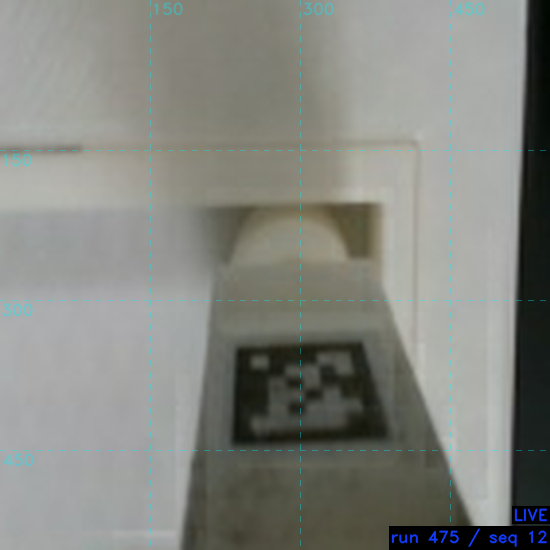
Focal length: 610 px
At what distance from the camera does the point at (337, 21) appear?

122 millimetres.

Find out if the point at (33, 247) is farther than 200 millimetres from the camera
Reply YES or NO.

NO.

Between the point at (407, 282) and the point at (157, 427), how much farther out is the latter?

32 millimetres.

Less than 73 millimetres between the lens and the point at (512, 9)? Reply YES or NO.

NO.

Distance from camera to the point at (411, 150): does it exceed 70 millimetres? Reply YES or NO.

YES.

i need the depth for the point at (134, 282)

155 millimetres.

